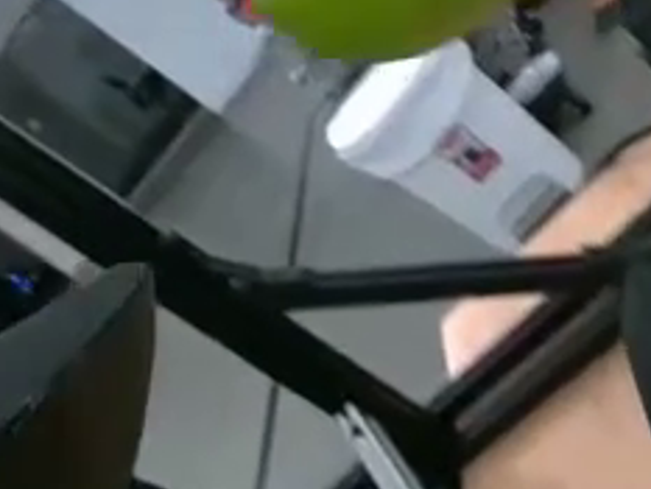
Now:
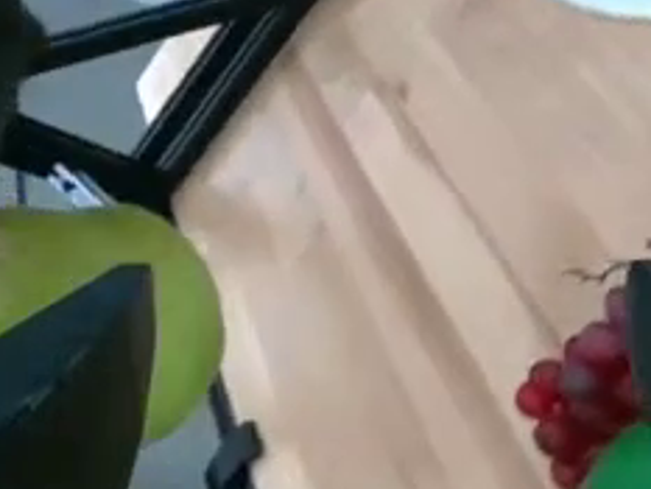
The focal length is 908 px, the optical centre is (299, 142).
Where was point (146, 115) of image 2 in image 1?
[449, 367]
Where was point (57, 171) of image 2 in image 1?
[347, 411]
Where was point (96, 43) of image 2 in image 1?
[422, 286]
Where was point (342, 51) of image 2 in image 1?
out of view
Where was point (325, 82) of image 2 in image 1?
out of view
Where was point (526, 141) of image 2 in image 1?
out of view
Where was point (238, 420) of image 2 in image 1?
out of view
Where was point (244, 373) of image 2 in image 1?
out of view
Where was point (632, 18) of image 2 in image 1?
out of view
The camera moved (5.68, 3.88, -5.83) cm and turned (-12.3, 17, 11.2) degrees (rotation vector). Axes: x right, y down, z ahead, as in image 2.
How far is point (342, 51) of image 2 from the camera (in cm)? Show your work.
Match in image 1: out of view, so can't triangulate
Depth ≈ 66.9 cm
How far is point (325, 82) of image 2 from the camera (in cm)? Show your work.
Match in image 1: out of view, so can't triangulate
Depth ≈ 67.4 cm
